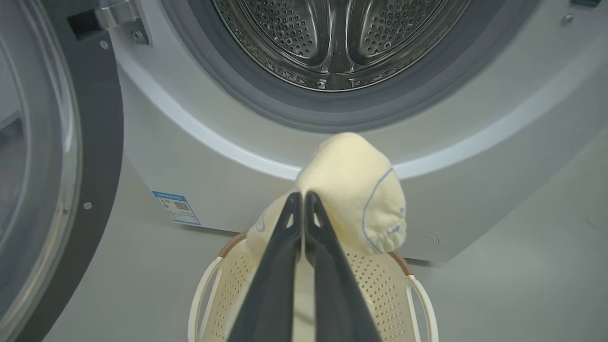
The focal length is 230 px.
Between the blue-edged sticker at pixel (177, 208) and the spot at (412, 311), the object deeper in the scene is the blue-edged sticker at pixel (177, 208).
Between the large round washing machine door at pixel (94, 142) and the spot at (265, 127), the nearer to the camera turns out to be the large round washing machine door at pixel (94, 142).
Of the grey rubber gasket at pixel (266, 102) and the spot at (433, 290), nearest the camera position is the grey rubber gasket at pixel (266, 102).
